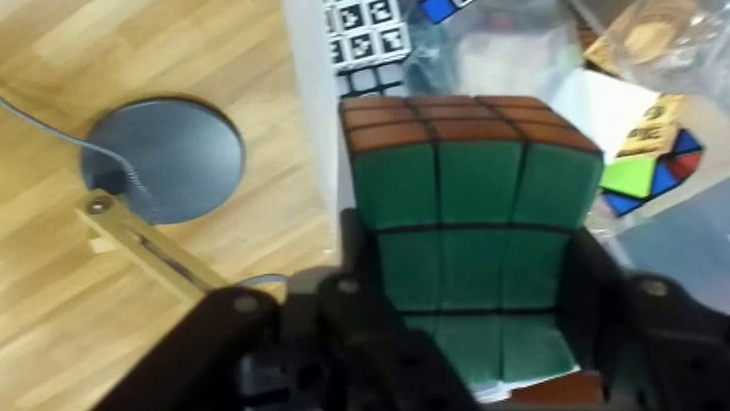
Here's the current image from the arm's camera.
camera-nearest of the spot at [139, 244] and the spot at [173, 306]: The spot at [139, 244].
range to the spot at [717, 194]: 0.566 m.
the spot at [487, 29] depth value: 0.427 m.
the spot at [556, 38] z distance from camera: 0.439 m.
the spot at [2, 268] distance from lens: 0.682 m.
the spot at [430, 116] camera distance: 0.167 m.
